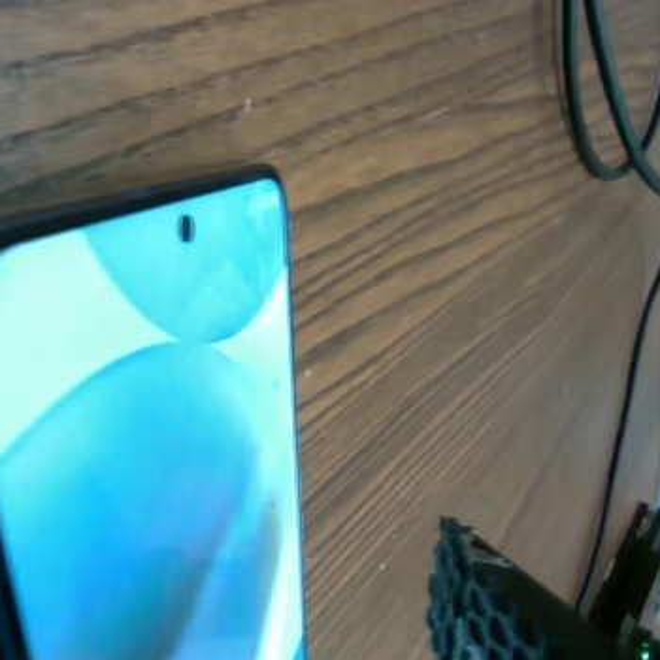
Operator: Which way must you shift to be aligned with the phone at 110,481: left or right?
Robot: In this image, the phone at 110,481 sits on the gripper's left.
